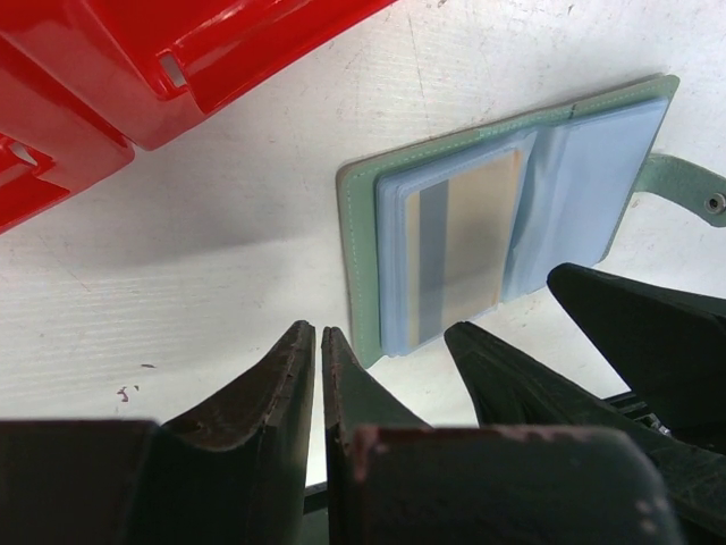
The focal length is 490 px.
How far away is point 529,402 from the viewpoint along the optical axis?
15.6 centimetres

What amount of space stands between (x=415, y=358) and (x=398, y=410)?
183 millimetres

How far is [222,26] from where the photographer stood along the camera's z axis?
8.6 centimetres

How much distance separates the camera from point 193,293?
172 millimetres

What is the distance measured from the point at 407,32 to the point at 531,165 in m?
0.082

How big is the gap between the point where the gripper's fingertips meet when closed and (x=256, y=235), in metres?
0.045

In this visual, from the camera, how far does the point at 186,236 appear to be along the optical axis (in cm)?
15.7

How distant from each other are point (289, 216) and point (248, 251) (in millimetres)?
19

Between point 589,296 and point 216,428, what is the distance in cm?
17.9

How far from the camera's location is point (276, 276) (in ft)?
0.606

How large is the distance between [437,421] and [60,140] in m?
0.289

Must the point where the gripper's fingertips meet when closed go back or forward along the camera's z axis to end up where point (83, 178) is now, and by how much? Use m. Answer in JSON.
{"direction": "back", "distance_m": 0.054}

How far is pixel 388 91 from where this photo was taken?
0.161 meters

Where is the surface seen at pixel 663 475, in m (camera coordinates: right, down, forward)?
(0.070, 0.048, 0.118)

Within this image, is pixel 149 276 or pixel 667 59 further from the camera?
pixel 667 59

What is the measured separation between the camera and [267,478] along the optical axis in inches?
2.64

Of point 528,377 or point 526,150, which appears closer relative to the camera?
point 528,377

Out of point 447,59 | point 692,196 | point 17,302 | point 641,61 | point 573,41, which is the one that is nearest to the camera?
point 17,302

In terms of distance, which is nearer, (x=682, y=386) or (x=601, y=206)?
(x=682, y=386)

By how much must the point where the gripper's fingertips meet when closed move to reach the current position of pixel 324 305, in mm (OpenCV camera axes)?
(-2, -5, 58)

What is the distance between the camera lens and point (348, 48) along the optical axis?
14.6 cm

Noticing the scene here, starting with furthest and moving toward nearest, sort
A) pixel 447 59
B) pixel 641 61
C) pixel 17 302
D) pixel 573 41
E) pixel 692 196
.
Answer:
pixel 692 196
pixel 641 61
pixel 573 41
pixel 447 59
pixel 17 302

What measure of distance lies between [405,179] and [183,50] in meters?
0.103

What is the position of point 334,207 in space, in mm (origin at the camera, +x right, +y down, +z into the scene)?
(-11, -24, 179)

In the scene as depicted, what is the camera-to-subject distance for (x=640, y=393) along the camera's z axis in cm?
20.6

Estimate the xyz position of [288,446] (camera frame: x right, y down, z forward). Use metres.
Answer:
(-0.014, 0.033, 0.092)

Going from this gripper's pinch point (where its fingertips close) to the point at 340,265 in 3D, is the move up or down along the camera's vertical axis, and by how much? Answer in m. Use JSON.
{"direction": "up", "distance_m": 0.022}
